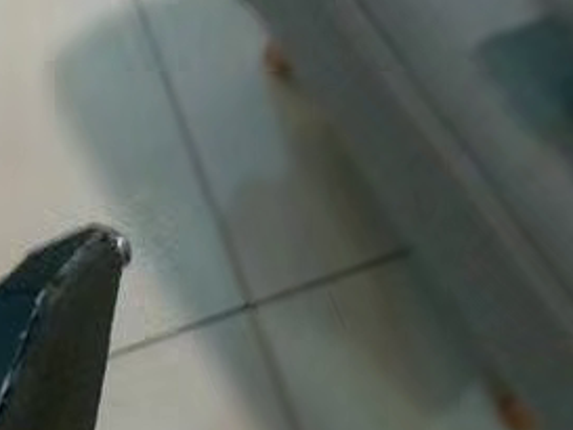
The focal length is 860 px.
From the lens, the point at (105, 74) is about 80.3 centimetres away.
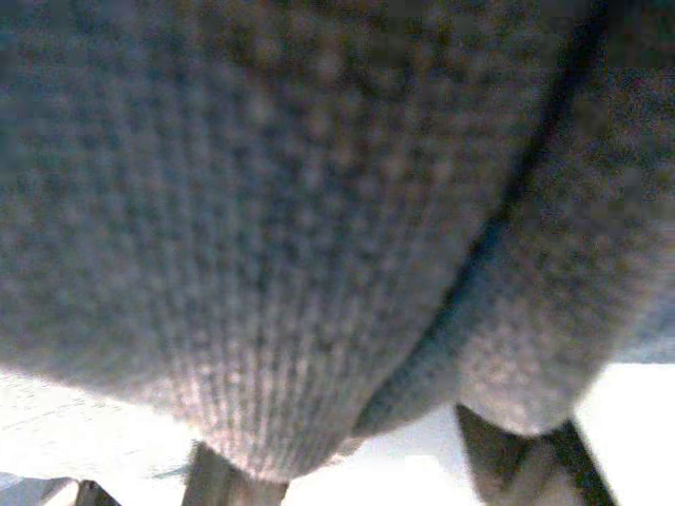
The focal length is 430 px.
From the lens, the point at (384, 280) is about 6.4 centimetres away.
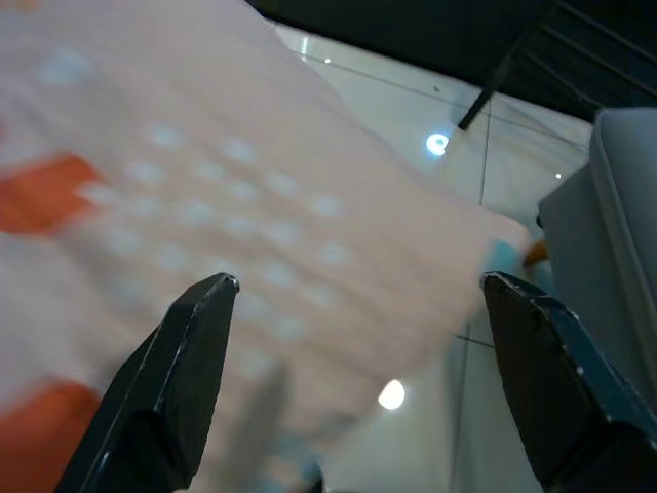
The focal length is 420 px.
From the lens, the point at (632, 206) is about 52.2 centimetres away.
